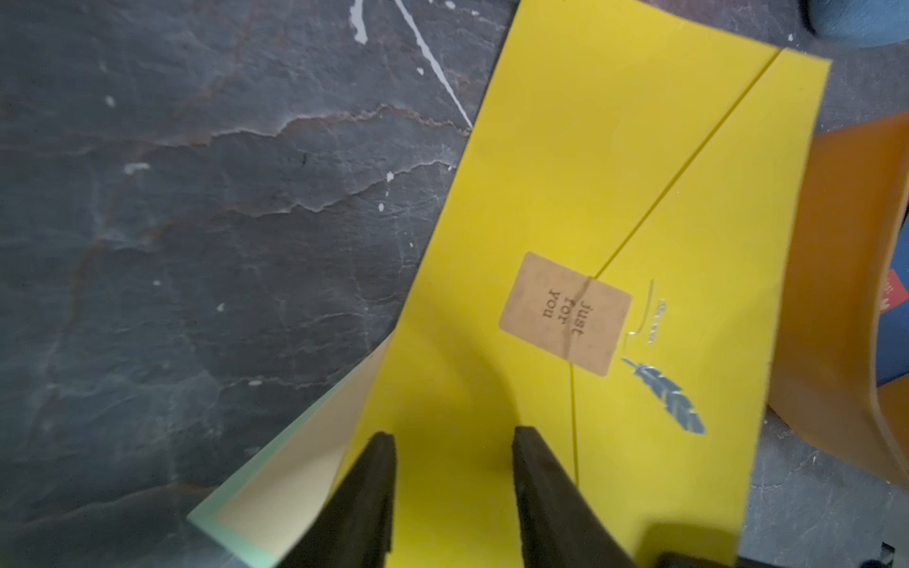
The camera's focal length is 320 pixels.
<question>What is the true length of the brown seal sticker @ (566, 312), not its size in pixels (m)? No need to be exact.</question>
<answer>0.04 m</answer>
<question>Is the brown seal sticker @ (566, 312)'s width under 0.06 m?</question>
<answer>yes</answer>
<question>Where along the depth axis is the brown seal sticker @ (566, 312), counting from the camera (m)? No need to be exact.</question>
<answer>0.11 m</answer>
